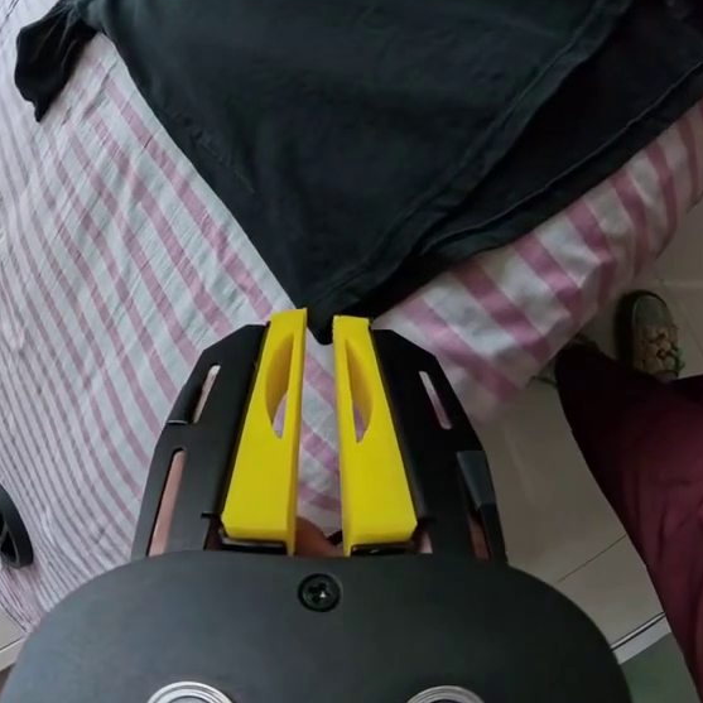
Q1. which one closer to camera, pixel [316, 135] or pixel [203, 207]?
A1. pixel [316, 135]

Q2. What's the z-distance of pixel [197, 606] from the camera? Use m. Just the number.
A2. 0.046

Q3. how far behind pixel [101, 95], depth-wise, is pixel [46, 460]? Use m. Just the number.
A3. 0.091

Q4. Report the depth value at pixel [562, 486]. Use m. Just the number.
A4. 0.811

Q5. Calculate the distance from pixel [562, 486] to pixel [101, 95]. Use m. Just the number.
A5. 1.188

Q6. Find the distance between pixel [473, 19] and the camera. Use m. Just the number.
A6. 0.167

